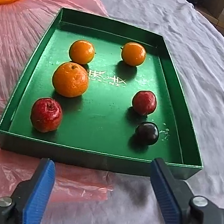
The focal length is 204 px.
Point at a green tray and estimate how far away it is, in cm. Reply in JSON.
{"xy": [178, 89], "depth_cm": 29.5}
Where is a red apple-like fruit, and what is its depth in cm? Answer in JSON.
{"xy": [46, 115], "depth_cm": 20.0}
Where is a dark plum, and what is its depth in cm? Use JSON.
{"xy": [147, 134], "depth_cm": 23.0}
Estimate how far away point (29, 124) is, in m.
0.216
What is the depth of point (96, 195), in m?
0.162
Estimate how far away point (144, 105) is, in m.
0.254
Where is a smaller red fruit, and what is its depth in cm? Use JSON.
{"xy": [143, 103], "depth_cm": 25.5}
